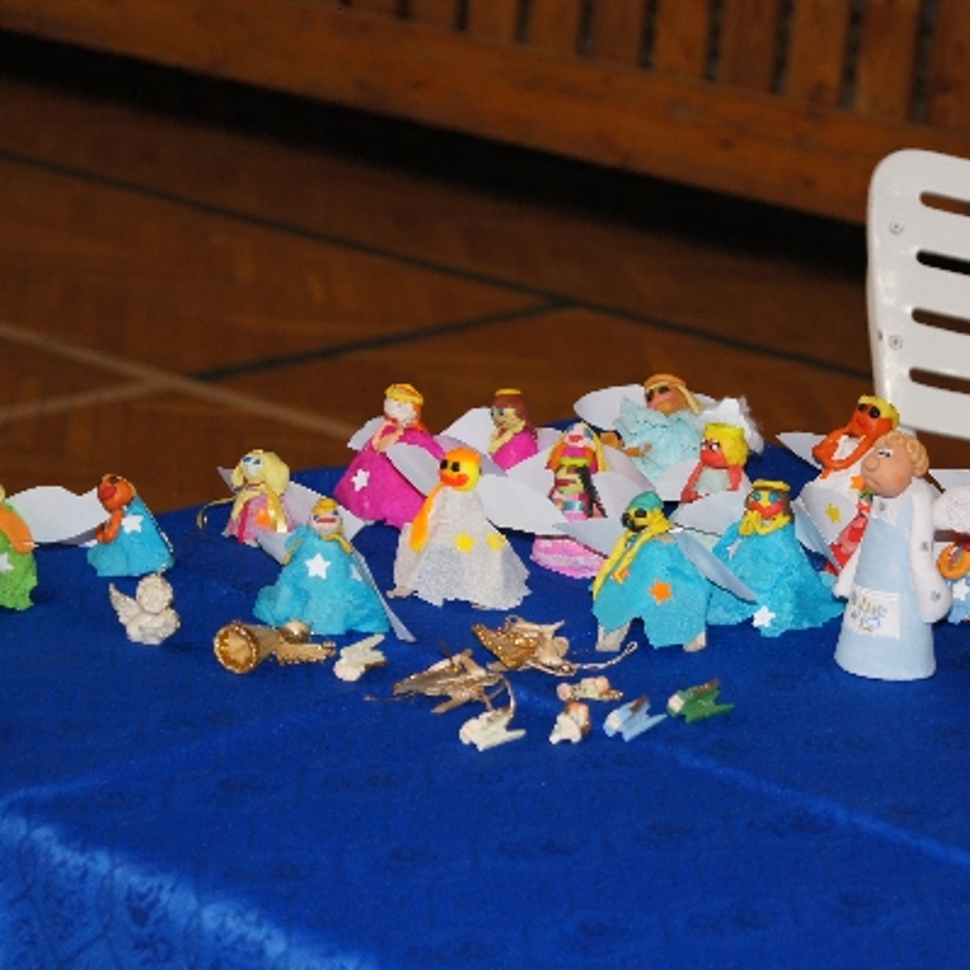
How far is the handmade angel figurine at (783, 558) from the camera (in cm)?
194.9
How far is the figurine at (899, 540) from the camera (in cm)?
188.5
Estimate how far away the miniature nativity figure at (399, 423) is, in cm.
207.8
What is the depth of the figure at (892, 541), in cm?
188.5
